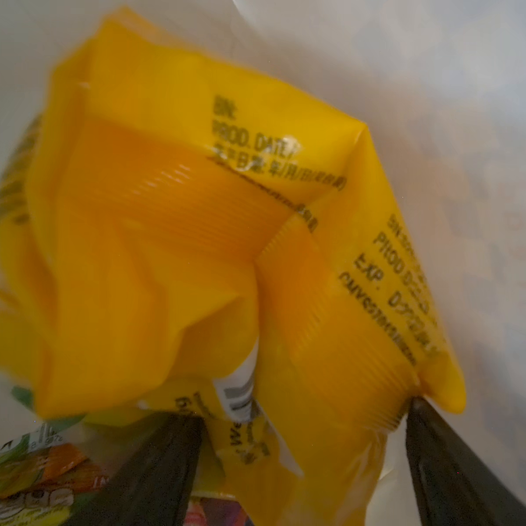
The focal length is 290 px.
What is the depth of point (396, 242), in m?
0.074
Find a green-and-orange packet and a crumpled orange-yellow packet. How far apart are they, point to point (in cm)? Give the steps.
Green-and-orange packet: pixel (11, 478), depth: about 12.0 cm
Crumpled orange-yellow packet: pixel (166, 255), depth: about 5.9 cm
Difference across the image: about 12.5 cm
Depth difference = 12.0 - 5.9 = 6.1 cm
Distance = sqrt(difference across the image^2 + depth difference^2) = sqrt(12.5^2 + 6.1^2) = 13.9 cm
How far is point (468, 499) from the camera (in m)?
0.061
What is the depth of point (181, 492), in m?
0.083
